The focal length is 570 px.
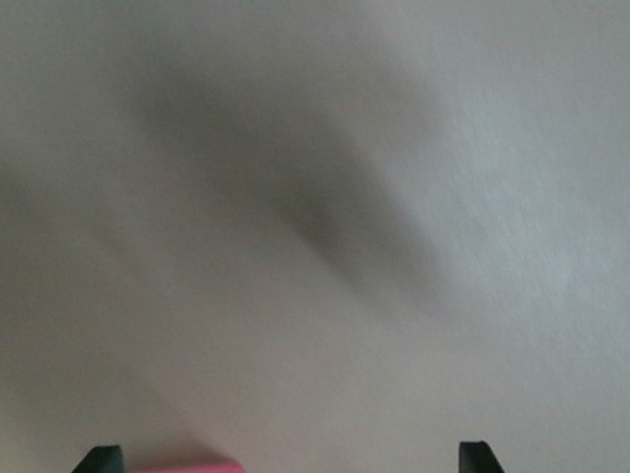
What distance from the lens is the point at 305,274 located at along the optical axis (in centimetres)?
26.1

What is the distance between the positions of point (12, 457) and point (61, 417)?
0.038 metres

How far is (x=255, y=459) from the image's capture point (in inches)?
11.19

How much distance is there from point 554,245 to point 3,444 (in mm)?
292

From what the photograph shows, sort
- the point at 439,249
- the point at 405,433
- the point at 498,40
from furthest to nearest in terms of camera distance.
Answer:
the point at 405,433 > the point at 439,249 > the point at 498,40

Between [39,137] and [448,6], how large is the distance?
18.9 centimetres

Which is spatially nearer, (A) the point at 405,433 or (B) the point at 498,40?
(B) the point at 498,40

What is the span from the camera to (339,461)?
0.279 metres

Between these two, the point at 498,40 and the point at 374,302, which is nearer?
the point at 498,40

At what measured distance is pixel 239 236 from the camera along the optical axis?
26.1 cm

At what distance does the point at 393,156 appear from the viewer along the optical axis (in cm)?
24.5

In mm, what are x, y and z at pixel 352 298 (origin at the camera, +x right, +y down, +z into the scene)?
(17, 28, 261)

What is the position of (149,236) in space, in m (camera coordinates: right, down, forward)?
(-0.076, 0.000, 0.266)

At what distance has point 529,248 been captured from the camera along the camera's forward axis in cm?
24.7

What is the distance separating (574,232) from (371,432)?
0.132 meters

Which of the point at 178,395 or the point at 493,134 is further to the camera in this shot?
the point at 178,395

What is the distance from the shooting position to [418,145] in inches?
9.58

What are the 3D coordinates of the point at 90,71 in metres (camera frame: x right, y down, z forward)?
(-0.099, -0.073, 0.253)

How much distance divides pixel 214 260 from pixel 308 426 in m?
0.093

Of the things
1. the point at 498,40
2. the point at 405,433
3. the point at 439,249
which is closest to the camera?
the point at 498,40

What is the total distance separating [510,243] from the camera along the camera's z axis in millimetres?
247

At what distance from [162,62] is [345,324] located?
0.142 m

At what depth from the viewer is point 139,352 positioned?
0.915ft
